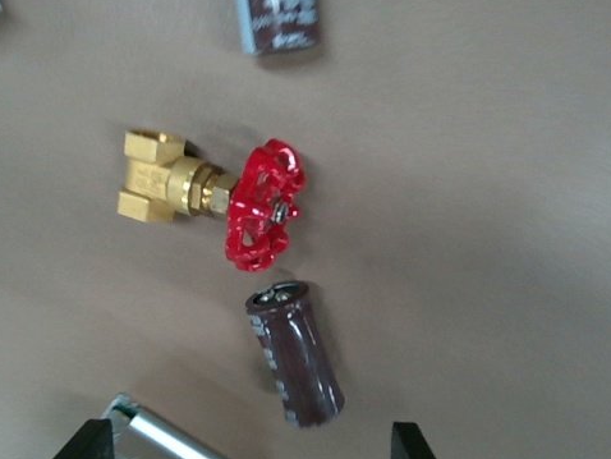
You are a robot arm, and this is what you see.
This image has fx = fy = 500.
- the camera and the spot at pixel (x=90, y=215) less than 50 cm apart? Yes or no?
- Yes.
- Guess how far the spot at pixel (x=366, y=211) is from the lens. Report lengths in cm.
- 22.1 cm.
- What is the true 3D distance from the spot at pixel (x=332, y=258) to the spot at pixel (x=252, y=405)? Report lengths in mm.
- 89 mm.
